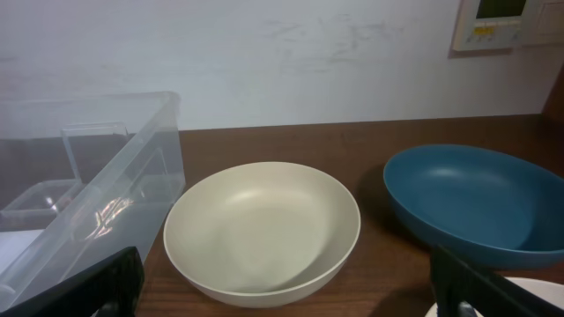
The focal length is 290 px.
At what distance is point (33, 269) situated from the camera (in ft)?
0.541

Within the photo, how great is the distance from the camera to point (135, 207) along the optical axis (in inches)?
11.44

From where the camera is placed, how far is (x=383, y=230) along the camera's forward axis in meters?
0.336

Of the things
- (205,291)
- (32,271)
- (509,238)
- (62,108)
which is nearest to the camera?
(32,271)

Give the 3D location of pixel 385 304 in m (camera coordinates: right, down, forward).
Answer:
(0.096, 0.133, 0.256)

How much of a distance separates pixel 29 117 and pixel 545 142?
833mm

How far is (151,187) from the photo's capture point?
12.80 inches

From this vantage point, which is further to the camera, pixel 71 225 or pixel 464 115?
pixel 464 115

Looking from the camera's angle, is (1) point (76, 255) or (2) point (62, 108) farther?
(2) point (62, 108)

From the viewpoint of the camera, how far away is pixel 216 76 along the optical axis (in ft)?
1.915

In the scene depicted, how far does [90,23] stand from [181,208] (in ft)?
1.485

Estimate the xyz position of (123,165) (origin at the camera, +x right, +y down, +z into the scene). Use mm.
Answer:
(-142, 8, 259)

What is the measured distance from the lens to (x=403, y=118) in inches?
24.70

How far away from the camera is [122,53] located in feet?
1.842

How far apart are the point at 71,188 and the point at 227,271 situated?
318 millimetres

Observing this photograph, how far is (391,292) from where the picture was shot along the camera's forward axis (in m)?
0.266

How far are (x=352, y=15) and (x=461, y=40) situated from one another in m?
0.218

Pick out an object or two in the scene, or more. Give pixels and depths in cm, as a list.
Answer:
- wall panel (500, 22): 52.8 cm
